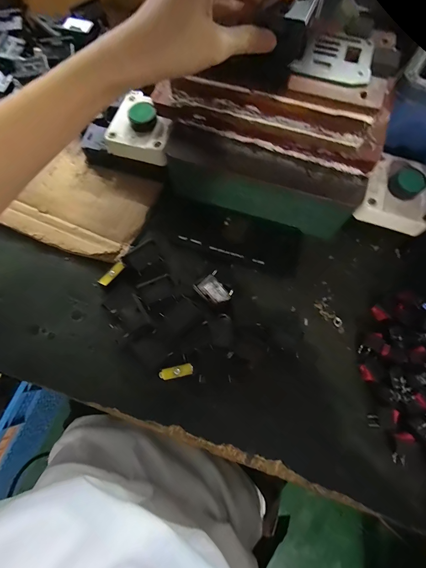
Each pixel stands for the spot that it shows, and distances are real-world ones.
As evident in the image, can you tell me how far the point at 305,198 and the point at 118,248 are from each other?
0.202 m

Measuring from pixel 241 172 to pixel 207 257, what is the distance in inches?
3.63

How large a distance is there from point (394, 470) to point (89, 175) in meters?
0.433

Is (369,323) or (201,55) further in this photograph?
(369,323)

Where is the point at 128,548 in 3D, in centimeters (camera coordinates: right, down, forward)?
(-5.8, 18.1, 19.5)

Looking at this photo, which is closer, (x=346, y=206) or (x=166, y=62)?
(x=166, y=62)

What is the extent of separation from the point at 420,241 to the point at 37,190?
438 millimetres

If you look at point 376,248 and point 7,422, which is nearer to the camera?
point 376,248

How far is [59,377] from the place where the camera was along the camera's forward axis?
27.9 centimetres

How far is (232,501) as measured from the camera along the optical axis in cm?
34.9

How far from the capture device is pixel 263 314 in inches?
11.40

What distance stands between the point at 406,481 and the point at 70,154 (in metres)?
0.487

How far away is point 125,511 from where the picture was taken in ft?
0.718

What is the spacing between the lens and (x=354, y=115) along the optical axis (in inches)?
8.95

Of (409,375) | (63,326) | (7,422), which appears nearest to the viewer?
(409,375)

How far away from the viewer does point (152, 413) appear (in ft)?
0.907

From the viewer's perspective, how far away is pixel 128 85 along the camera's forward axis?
8.18 inches

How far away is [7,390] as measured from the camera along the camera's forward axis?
75.8cm

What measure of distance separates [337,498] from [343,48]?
382mm

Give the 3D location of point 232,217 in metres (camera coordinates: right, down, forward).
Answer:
(0.023, -0.077, 0.329)

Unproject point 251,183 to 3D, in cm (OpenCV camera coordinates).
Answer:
(3.8, -10.1, 28.3)

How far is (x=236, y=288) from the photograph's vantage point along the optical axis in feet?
0.964

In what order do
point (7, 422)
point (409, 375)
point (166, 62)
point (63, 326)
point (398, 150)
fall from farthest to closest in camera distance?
point (7, 422) > point (398, 150) > point (63, 326) > point (409, 375) > point (166, 62)
